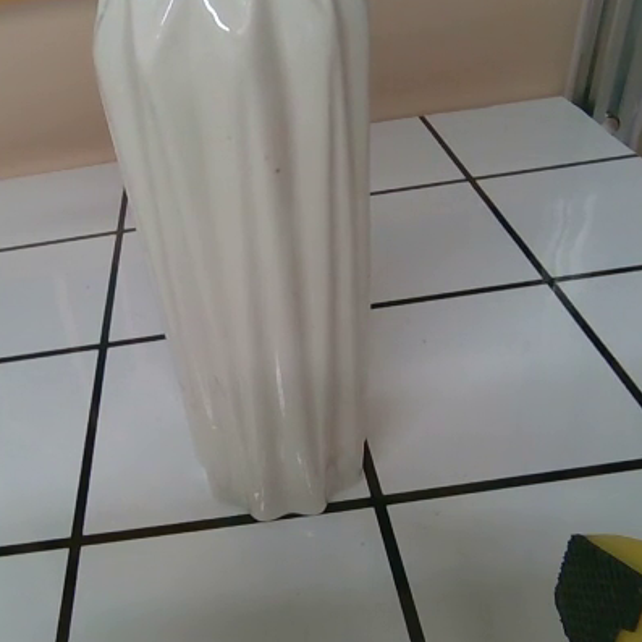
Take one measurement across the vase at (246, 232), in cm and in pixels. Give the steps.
Physical size ≈ 5.5 cm
Endpoints: (138, 232), (369, 232)
Size in the image = 369 - 138 = 231 px
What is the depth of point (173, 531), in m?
0.208
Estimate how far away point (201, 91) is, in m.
0.120
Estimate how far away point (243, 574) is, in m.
0.194
